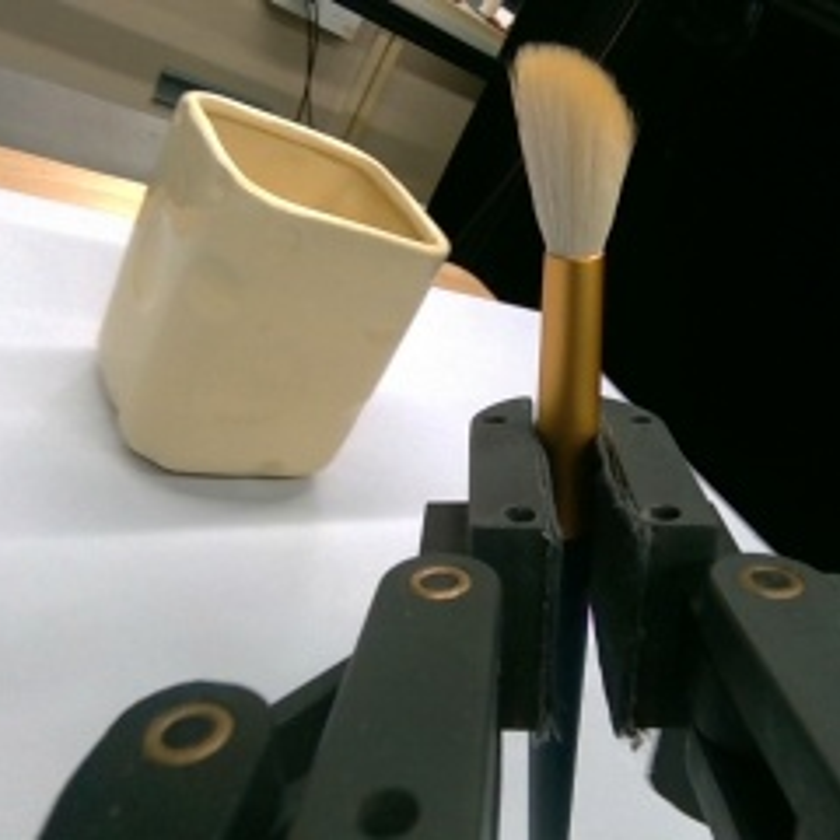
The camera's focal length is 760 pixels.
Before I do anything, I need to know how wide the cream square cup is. 3.7 inches.
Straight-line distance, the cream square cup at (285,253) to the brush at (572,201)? 6.1 inches.
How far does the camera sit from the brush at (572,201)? 3.1 inches.
